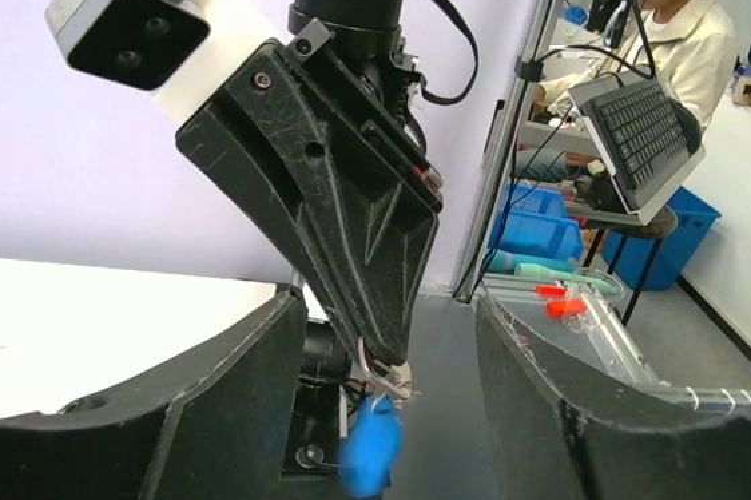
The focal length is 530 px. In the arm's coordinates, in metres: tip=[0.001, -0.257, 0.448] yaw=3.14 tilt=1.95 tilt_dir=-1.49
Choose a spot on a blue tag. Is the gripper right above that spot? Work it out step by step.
Blue tag: at (370, 448)
Where the gripper would land: (348, 468)
Error right in the image ≈ 0.007 m
Error up in the image ≈ 0.004 m
Image right, in the arm's axes = (cos(yaw), sin(yaw)) = (cos(3.14), sin(3.14)) = (-1.000, 0.002)
Image up, in the arm's axes = (-sin(yaw), cos(yaw)) = (-0.002, -1.000)
Move = error right × image right + error up × image up = 0.007 × (-1.000, 0.002) + 0.004 × (-0.002, -1.000) = (-0.007, -0.004) m
Goal = tip + move = (0.001, -0.257) + (-0.007, -0.004) = (-0.006, -0.261) m
Distance to move = √((-0.007)² + (-0.004)²) = 0.008 m
Lined up (within 0.02 m)? 0.008 < 0.02, so yes
